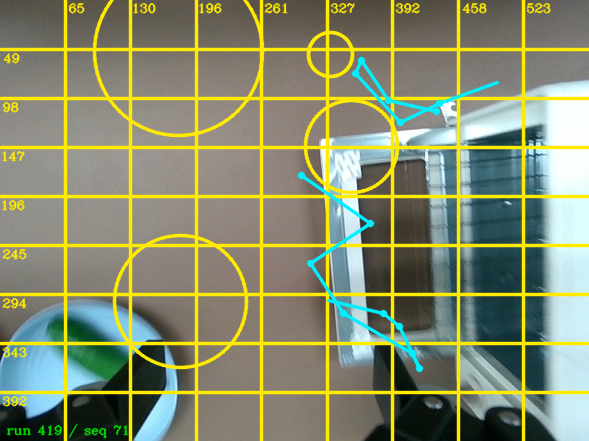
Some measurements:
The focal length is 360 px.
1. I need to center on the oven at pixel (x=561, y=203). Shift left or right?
Pretty sure it's right.
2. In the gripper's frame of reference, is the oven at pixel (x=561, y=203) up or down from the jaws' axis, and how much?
2.0 inches up in the tool frame.
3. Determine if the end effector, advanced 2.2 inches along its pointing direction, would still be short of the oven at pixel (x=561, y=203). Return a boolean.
True
